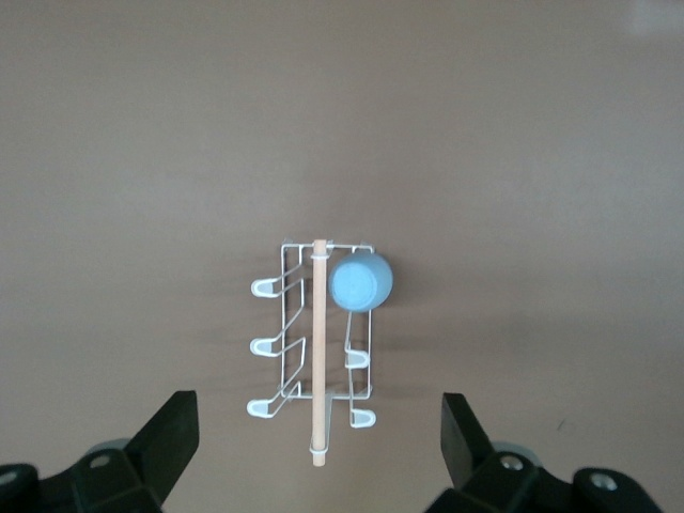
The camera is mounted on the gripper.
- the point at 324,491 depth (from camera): 25.2 inches
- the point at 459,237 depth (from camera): 23.9 inches
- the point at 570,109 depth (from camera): 23.3 inches
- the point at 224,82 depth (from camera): 23.3 inches
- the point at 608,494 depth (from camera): 3.6 inches
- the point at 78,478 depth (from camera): 3.9 inches
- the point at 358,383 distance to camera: 24.7 inches
